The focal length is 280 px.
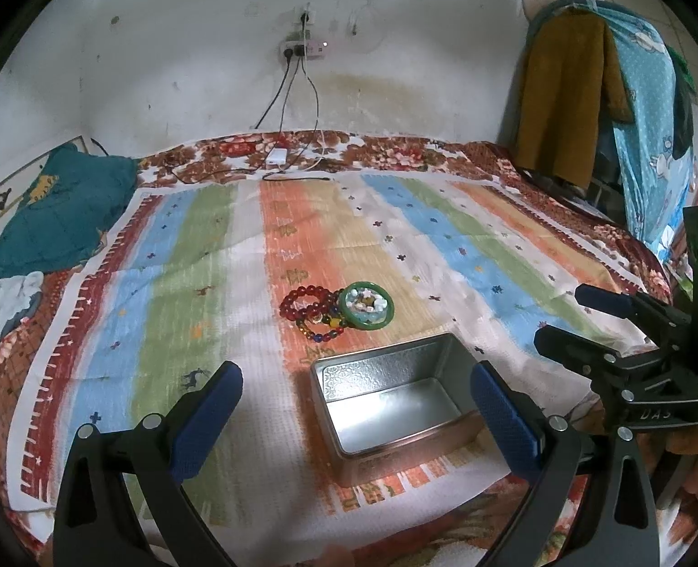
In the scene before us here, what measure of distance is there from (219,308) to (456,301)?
1.114ft

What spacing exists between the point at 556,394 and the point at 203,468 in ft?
1.192

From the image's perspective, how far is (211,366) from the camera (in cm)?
26.9

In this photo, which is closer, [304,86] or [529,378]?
[529,378]

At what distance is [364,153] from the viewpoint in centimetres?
98.2

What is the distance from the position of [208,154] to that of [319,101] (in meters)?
0.486

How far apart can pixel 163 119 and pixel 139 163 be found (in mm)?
207

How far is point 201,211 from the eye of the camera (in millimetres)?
575

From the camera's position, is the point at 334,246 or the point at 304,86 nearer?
the point at 334,246

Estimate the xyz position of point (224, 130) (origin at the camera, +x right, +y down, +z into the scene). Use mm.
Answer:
(-502, -613, 920)

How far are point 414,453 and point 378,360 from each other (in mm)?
90

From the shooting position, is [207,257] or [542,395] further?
[207,257]

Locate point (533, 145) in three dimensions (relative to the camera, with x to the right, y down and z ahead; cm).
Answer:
(90.0, -68.5, 103.0)

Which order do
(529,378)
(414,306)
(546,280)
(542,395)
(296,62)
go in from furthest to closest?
(296,62), (546,280), (414,306), (529,378), (542,395)

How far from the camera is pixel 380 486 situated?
187mm

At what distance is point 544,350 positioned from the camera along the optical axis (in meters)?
0.123

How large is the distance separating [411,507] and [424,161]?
112.1cm

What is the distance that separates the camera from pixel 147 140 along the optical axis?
0.807 m

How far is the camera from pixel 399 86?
0.993m

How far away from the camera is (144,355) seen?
0.265 meters

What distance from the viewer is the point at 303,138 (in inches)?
38.98

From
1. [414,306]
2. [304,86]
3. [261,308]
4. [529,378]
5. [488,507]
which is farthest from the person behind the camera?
[304,86]

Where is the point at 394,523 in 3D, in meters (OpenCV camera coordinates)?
(0.034, 0.187, 0.155)
